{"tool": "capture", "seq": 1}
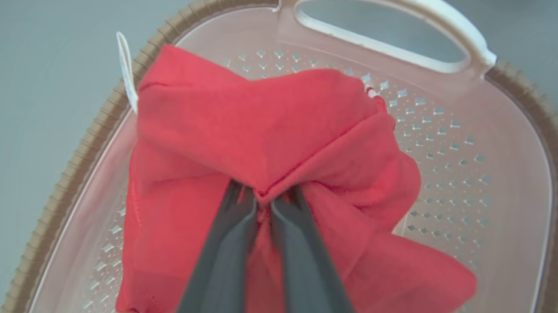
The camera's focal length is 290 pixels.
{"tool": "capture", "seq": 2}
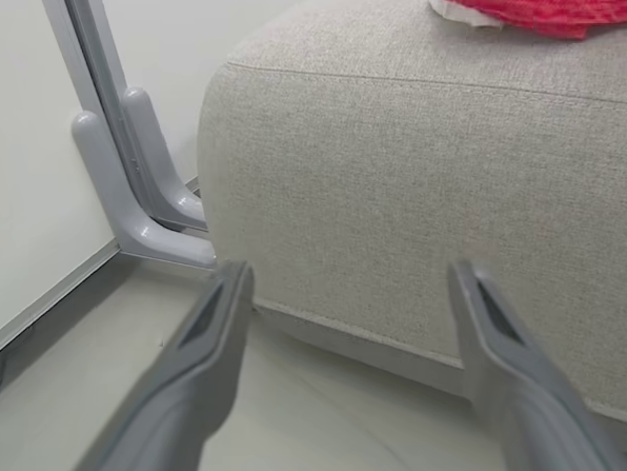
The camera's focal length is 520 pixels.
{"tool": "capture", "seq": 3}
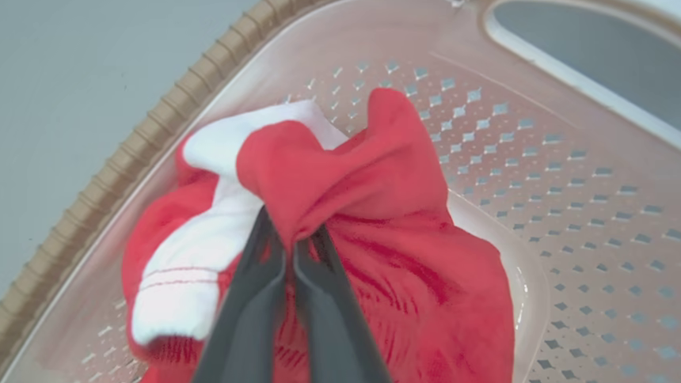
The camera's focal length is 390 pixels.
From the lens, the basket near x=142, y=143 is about 12.3 cm away.
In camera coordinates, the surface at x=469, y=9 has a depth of 13.5 cm.
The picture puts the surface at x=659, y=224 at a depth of 16.1 cm.
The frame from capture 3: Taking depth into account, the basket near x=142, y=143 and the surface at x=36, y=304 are 6.4 cm apart.
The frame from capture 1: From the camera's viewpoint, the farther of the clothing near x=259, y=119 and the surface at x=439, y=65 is the surface at x=439, y=65.
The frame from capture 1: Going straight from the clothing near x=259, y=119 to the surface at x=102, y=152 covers 11.4 cm.
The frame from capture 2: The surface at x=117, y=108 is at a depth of 65.1 cm.
